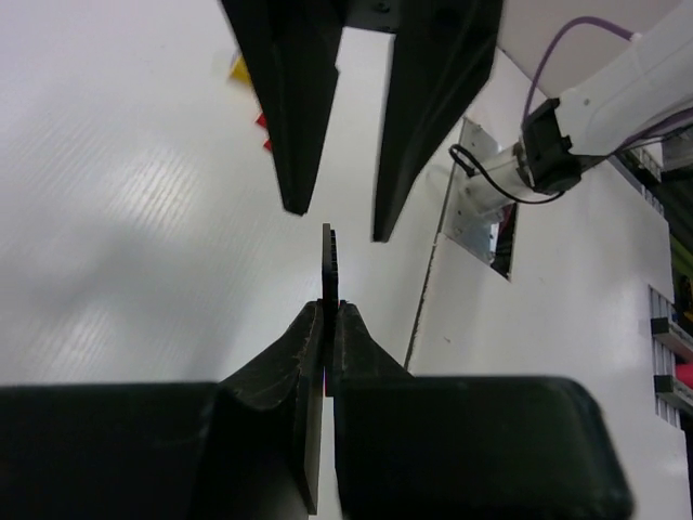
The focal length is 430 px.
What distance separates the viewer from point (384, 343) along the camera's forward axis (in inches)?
16.80

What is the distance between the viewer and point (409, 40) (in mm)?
112

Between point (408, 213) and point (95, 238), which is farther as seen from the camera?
point (408, 213)

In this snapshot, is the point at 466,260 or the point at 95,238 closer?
the point at 95,238

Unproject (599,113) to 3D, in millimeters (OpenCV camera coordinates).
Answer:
(227, -134, 383)

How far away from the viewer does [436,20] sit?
10.7cm

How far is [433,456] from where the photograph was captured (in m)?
0.030

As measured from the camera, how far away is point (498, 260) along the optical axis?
55.8 cm

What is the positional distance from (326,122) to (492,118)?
543 millimetres

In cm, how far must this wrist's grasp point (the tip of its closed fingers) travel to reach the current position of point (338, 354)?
5.3

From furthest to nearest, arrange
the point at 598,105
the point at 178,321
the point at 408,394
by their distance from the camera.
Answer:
the point at 598,105 > the point at 178,321 > the point at 408,394

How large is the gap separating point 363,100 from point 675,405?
0.724 m

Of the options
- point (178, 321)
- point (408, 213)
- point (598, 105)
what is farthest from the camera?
point (408, 213)

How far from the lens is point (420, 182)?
1.704 ft

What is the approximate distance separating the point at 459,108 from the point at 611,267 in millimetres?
705

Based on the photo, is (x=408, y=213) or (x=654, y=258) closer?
(x=408, y=213)

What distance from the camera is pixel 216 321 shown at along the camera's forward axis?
340 mm

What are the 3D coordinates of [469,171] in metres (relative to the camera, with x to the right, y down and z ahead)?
(0.154, -0.115, 0.550)

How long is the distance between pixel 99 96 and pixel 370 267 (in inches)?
11.07

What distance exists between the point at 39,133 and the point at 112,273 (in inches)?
4.49

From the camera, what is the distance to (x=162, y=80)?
368mm

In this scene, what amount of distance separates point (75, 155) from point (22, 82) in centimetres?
6.2

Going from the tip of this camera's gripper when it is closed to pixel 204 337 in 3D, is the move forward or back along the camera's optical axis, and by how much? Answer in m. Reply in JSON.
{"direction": "forward", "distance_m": 0.182}

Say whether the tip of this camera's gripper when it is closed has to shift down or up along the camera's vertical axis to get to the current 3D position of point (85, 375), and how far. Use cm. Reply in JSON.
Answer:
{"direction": "down", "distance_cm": 5.9}

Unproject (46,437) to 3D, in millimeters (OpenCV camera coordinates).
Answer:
(-23, 13, 31)

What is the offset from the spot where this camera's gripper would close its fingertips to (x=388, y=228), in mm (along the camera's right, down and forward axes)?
(20, -30, 5)

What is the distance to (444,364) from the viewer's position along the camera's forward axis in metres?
0.457
